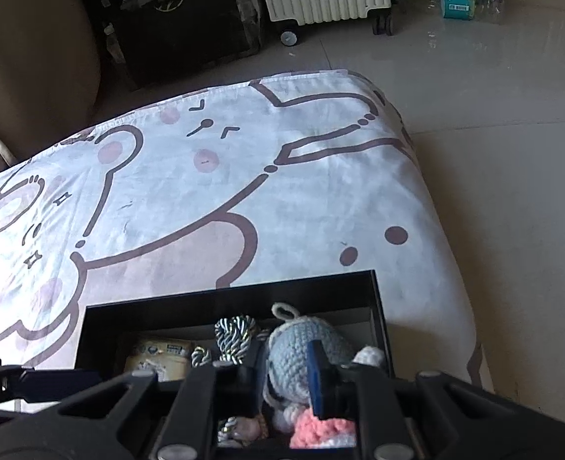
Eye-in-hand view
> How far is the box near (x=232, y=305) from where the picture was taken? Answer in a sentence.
The picture puts the box near (x=232, y=305) at a depth of 9.0in.
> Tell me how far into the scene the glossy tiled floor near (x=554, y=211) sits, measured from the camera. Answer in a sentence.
The glossy tiled floor near (x=554, y=211) appears at a camera distance of 18.2in.
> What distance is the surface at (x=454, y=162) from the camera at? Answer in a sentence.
Along the camera's viewing axis, the surface at (x=454, y=162) is 21.9in out.
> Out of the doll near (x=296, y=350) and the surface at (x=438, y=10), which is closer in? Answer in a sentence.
Of the doll near (x=296, y=350) and the surface at (x=438, y=10), the one in front from the camera's view is the doll near (x=296, y=350).
